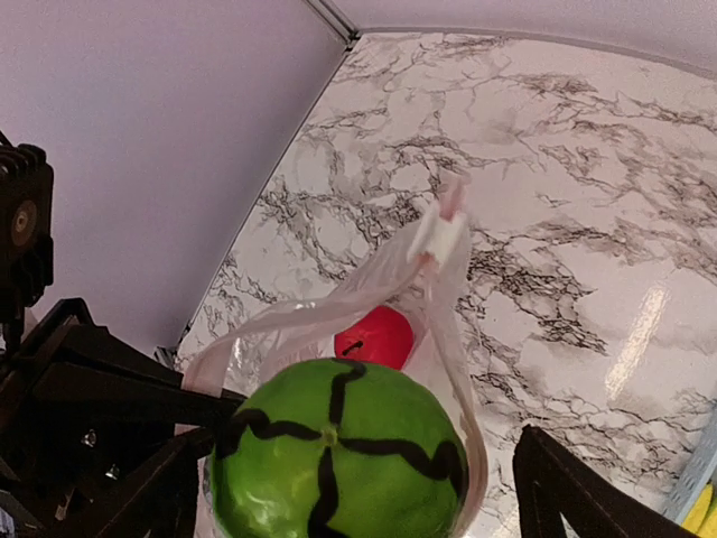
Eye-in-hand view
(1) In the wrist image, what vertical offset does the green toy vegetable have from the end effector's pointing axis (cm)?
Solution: 0.8 up
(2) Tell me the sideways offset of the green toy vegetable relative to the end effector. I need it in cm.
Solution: 0.3 to the left
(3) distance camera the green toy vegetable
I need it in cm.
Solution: 8.9
